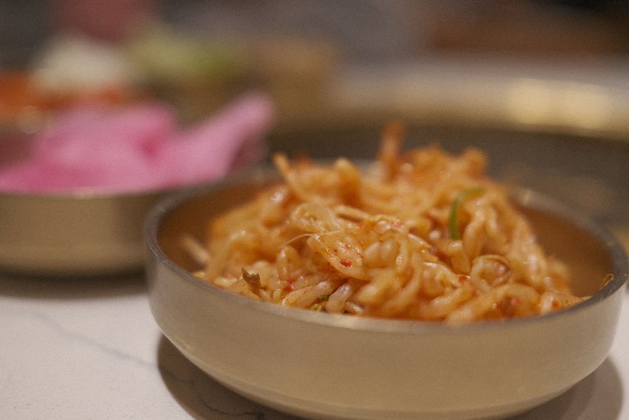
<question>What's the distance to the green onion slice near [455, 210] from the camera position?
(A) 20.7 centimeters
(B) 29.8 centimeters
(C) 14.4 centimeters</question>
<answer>A</answer>
